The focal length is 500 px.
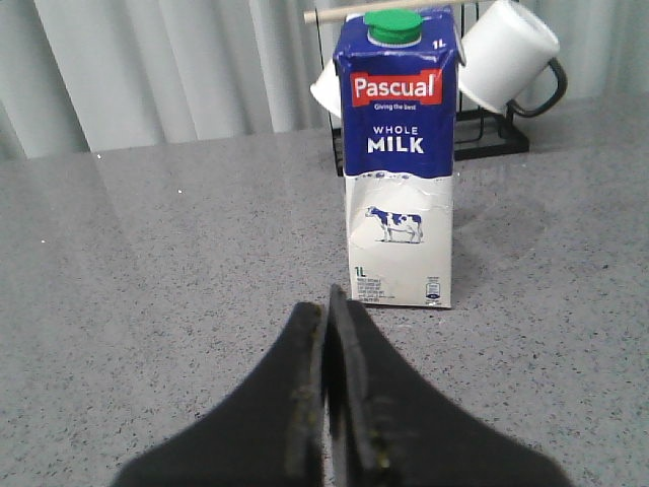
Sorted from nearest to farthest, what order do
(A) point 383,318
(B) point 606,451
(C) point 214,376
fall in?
(B) point 606,451, (C) point 214,376, (A) point 383,318

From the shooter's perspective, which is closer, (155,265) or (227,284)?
(227,284)

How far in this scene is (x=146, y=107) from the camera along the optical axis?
0.76 meters

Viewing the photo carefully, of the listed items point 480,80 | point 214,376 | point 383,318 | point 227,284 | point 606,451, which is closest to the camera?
point 606,451

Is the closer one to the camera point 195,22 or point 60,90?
point 195,22

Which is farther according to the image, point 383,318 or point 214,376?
point 383,318

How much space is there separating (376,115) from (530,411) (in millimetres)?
197

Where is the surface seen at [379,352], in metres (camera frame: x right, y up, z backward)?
(0.010, -0.024, -0.091)

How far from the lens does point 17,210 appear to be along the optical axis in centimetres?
63.6

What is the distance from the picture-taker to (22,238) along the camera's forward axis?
56.6 centimetres

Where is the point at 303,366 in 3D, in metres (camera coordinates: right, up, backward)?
(-0.004, -0.025, -0.086)

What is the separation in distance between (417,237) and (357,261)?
0.159ft

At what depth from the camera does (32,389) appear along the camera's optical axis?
0.36 meters

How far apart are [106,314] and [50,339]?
4.6 cm

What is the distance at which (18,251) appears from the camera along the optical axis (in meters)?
0.54

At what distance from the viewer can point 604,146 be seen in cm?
56.4

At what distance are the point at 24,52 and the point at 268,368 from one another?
0.81 meters

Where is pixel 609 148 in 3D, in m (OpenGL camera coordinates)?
(0.316, 0.080, -0.557)

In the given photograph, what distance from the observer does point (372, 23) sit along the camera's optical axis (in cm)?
28.8

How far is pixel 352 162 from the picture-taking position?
32.0 centimetres

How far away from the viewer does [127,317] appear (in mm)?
420

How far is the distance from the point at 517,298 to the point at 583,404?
9.5cm

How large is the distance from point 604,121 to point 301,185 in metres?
0.38
